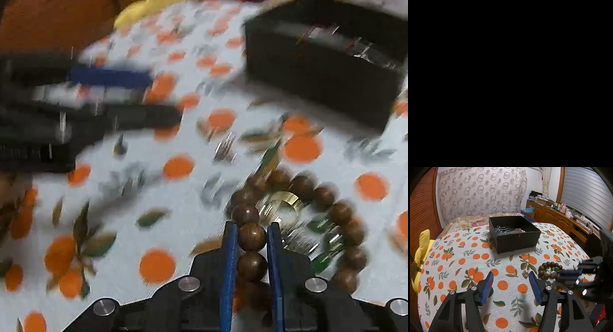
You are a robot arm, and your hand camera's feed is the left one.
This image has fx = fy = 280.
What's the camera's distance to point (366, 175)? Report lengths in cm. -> roughly 15.1 cm
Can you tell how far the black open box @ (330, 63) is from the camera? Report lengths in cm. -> roughly 16.5 cm
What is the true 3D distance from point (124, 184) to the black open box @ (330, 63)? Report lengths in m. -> roughly 0.162 m
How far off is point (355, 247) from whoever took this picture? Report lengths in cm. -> roughly 11.7 cm
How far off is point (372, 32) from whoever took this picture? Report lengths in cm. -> roughly 22.0 cm
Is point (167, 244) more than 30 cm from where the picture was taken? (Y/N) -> N
